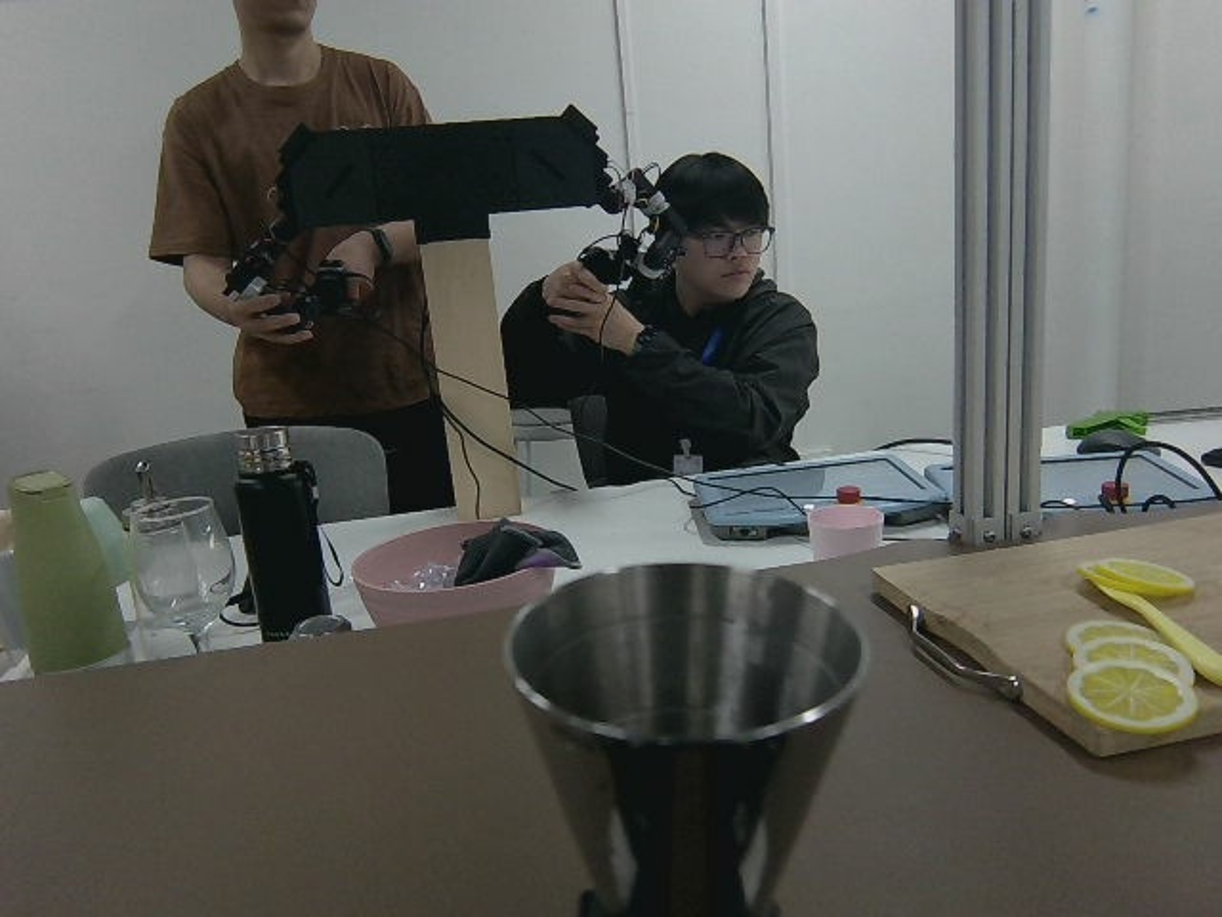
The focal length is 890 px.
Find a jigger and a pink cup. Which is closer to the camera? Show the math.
Jigger: at (684, 688), depth: about 15.9 cm
Pink cup: at (842, 526), depth: about 92.9 cm
Depths: 15.9 < 92.9
Closer: jigger
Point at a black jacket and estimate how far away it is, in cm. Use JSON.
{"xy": [722, 377], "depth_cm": 145.5}
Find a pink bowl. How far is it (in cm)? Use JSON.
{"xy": [396, 558], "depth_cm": 90.1}
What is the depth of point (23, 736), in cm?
55.6
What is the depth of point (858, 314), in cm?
280.2
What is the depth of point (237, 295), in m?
1.34
